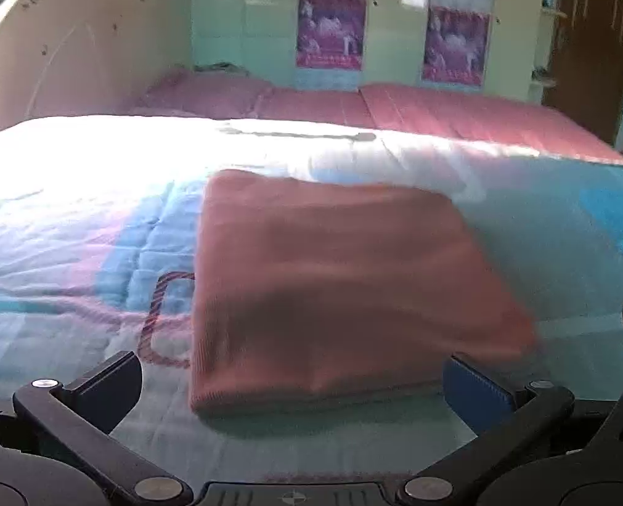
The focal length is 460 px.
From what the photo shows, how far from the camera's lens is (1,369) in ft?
0.891

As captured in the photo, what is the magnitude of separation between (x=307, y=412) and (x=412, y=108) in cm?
165.0

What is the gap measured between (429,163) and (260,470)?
1.662ft

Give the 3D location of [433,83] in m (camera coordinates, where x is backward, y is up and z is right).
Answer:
(-2.703, 1.062, 0.774)

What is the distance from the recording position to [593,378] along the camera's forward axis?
0.302 m

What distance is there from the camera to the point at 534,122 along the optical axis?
5.794 feet

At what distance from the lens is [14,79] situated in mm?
865

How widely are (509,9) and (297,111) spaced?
5.802 feet

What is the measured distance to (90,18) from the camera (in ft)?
3.845

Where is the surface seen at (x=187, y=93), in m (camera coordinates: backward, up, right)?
(-1.751, 0.645, -0.503)

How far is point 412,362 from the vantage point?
0.983ft

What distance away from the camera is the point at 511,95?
2.735 metres

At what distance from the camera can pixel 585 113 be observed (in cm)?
315.9

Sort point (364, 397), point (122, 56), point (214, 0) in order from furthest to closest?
point (214, 0) → point (122, 56) → point (364, 397)

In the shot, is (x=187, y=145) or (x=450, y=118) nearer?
(x=187, y=145)

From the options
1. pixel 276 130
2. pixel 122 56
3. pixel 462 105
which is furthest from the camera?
pixel 462 105

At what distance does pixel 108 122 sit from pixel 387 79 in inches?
91.37

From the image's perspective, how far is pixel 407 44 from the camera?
256.8 centimetres

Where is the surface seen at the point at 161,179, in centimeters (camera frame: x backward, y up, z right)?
(-52.3, 8.7, -17.7)

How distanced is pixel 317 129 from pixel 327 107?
46.93 inches

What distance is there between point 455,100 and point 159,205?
1.782 metres

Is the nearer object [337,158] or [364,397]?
[364,397]

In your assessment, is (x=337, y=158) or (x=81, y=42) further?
(x=81, y=42)
